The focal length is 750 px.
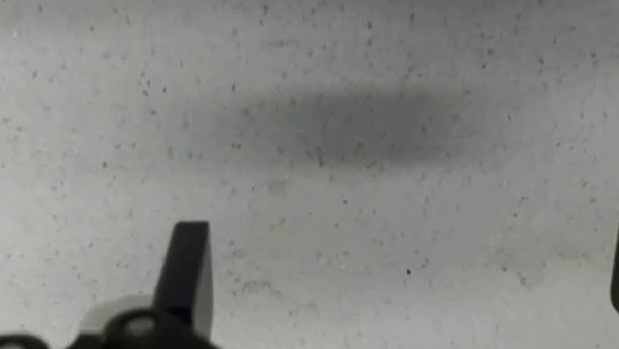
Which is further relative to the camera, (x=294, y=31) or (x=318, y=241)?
(x=318, y=241)

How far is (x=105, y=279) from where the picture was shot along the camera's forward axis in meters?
0.369

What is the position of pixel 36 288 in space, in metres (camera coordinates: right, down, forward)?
(-0.135, 0.056, 0.366)

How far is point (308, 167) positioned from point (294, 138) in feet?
0.058

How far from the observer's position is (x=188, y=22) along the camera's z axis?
0.309 meters

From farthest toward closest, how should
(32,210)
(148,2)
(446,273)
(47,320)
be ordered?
(446,273)
(47,320)
(32,210)
(148,2)

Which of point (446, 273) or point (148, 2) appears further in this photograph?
point (446, 273)

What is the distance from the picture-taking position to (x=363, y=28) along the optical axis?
32.3 centimetres

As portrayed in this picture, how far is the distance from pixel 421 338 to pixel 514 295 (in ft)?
0.184

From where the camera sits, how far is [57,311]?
37.4 centimetres

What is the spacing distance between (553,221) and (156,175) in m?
0.204

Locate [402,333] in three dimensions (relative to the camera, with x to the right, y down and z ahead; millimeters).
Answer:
(51, 87, 419)

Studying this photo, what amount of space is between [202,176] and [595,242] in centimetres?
21.2

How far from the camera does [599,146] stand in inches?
14.75

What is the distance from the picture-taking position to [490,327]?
427 mm

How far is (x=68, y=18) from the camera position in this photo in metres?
0.300

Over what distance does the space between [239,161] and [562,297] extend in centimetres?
20.2

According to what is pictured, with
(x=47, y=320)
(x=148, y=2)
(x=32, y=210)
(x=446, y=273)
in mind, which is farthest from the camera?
(x=446, y=273)

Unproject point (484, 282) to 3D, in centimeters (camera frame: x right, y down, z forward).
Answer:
(9.3, 5.8, 40.9)

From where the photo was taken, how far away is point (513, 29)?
0.334 meters

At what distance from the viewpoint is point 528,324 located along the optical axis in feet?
1.413

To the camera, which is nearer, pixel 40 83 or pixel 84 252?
pixel 40 83

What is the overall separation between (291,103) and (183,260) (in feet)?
0.662
